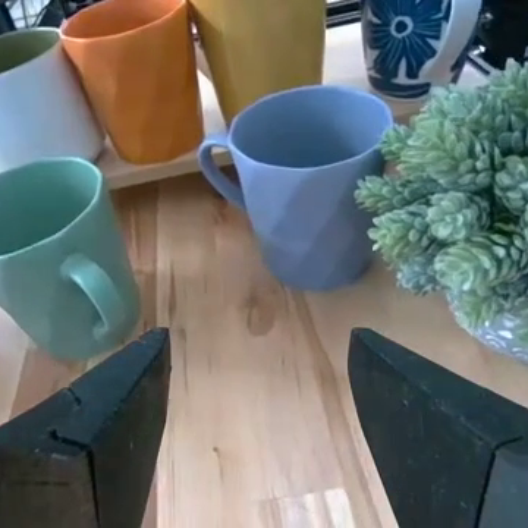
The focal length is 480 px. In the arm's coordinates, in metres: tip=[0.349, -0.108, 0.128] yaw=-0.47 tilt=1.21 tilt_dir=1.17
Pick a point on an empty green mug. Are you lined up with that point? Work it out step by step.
Empty green mug: at (37, 251)
Spot straight below the gripper: below the image
Error right in the image ≈ -0.109 m
Error up in the image ≈ 0.106 m
Image right, in the arm's axes = (cos(yaw), sin(yaw)) = (cos(-0.47), sin(-0.47)) = (0.892, -0.453)
Image up, in the arm's axes = (-sin(yaw), cos(yaw)) = (0.453, 0.892)
Move = error right × image right + error up × image up = -0.109 × (0.892, -0.453) + 0.106 × (0.453, 0.892) = (-0.049, 0.144) m
Goal = tip + move = (0.349, -0.108) + (-0.049, 0.144) = (0.300, 0.036) m
Length of the move = √((-0.049)² + 0.144²) = 0.152 m
Lined up (within 0.02 m)? 0.152 ≥ 0.02, so no
